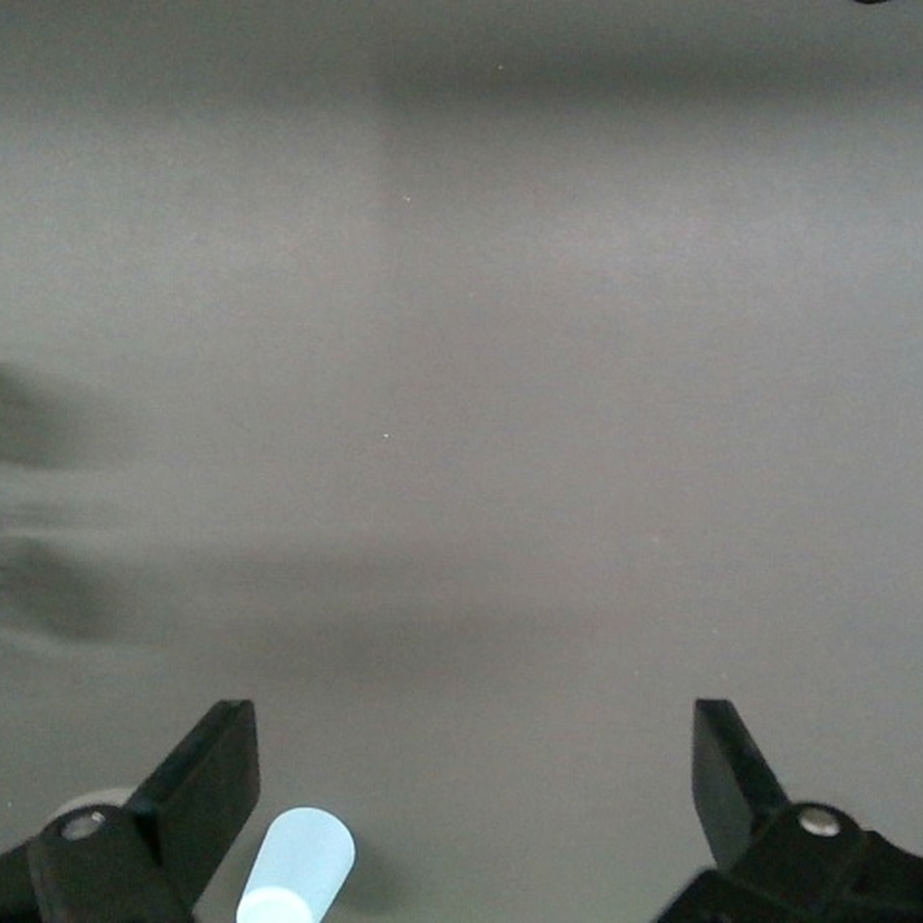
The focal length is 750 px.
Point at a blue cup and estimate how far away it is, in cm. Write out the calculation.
Pixel: (293, 870)
Edges: (255, 856), (339, 890)
Apparent span = √((339 − 255)² + (890 − 856)²) = 91 px
Real span ≈ 7.0 cm
Distance = focal length × real span / apparent span = 750 × 7.0 / 91 = 57.7 cm
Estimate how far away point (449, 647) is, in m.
0.585
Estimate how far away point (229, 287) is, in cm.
54.5
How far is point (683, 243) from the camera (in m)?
0.527
